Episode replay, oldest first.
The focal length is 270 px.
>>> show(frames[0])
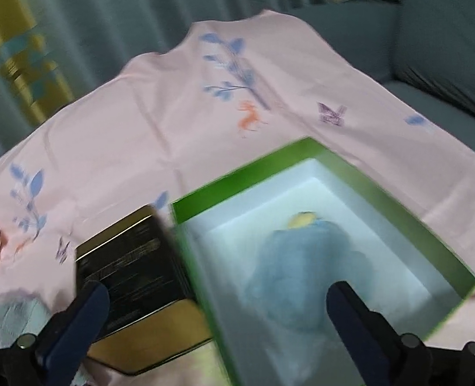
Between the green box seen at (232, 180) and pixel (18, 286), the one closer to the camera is the green box seen at (232, 180).
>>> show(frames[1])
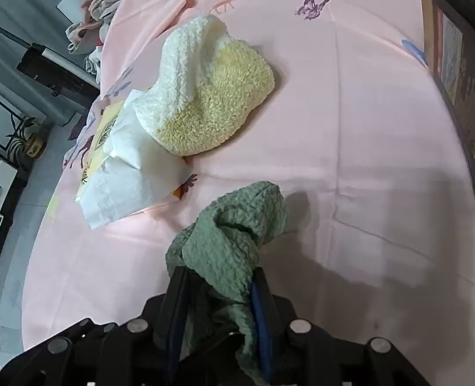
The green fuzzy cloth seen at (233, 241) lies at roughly 11.0 centimeters from the camera.
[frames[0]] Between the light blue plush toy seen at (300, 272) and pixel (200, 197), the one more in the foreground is the light blue plush toy seen at (300, 272).
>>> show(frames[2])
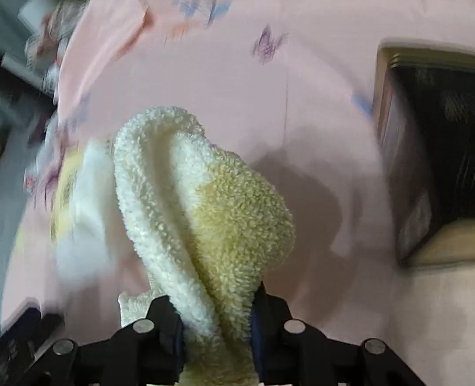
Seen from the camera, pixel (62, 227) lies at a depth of 21.2 centimeters.
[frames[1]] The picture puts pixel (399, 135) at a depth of 16.3 centimeters.
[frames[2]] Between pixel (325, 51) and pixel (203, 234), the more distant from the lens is pixel (325, 51).
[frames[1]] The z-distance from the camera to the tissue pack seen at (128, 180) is 17.9 centimeters.
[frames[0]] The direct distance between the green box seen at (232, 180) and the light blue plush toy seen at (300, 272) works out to 16.1 centimeters.
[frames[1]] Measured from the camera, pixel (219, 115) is 20.8 centimeters away.
